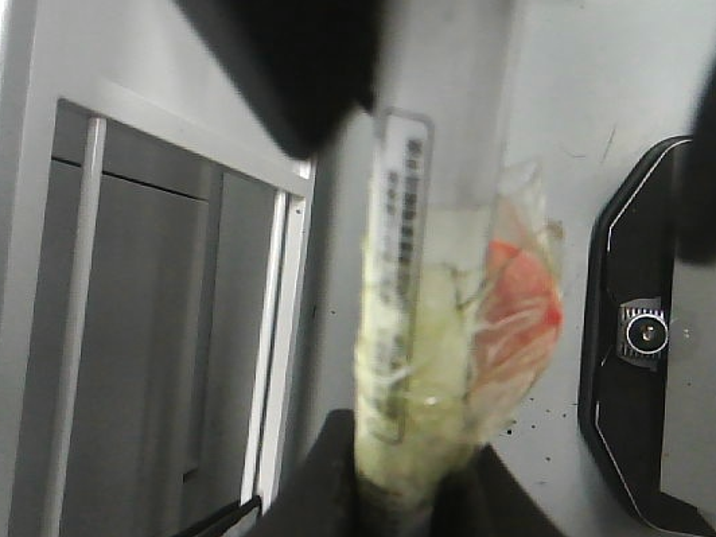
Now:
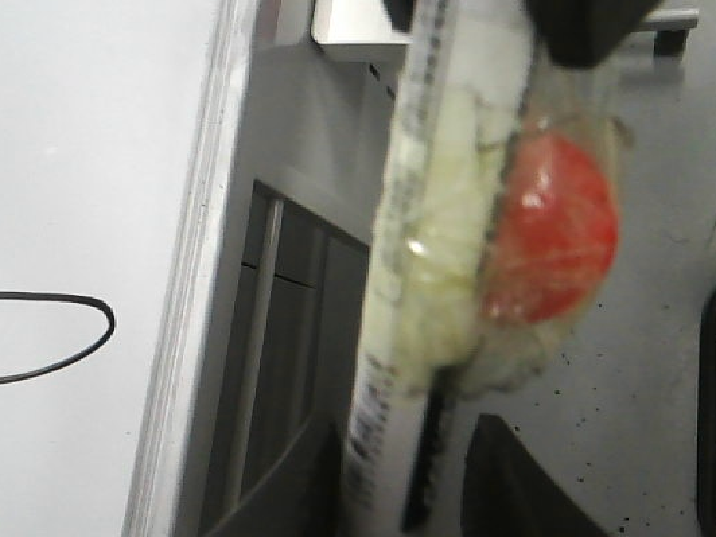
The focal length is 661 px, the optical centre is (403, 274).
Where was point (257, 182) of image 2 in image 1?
[64, 100]
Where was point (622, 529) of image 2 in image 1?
[509, 432]
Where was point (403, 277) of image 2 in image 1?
moved
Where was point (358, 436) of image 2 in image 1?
moved
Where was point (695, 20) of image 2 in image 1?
out of view
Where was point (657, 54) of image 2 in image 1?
out of view
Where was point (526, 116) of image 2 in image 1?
moved
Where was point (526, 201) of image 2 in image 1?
moved
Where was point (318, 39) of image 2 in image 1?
out of view
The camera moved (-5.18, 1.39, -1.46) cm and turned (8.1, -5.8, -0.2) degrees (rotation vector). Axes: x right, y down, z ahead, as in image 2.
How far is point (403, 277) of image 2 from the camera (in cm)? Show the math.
Match in image 1: it moved, so can't triangulate
Depth by eye ≈ 8.1 cm
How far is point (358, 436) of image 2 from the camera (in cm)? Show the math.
Match in image 1: it moved, so can't triangulate
Depth by eye ≈ 9.4 cm
